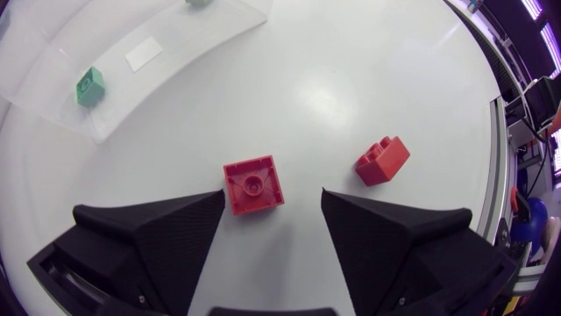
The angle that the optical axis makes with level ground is 75°.
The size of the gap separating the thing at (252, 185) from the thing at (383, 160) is 6.1 cm.
